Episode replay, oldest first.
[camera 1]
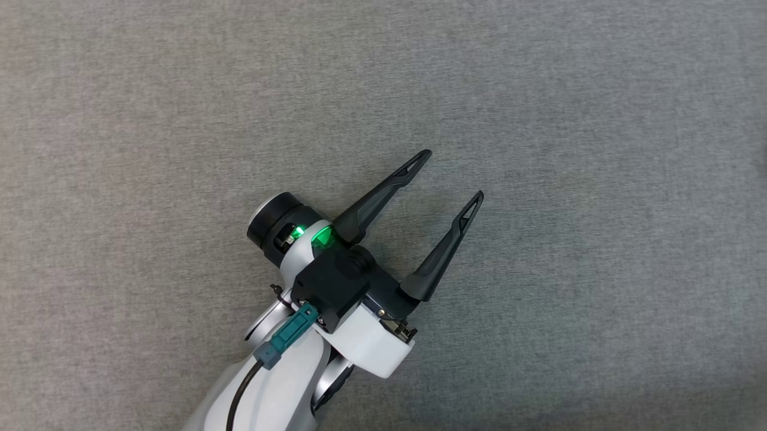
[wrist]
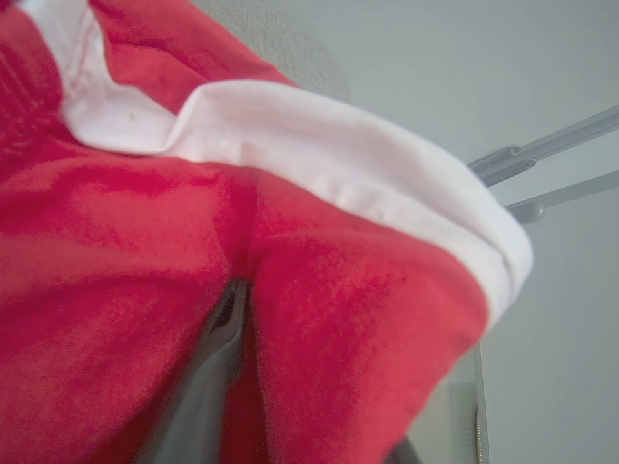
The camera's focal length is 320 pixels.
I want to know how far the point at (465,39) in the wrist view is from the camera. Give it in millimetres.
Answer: roughly 514 mm
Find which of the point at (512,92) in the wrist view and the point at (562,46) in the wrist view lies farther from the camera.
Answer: the point at (512,92) in the wrist view
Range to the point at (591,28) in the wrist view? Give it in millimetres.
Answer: roughly 486 mm
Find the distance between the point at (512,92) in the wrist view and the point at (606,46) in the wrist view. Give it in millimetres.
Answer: roughly 132 mm
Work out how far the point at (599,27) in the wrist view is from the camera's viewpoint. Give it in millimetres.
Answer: roughly 485 mm
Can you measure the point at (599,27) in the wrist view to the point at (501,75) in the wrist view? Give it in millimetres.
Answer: roughly 132 mm
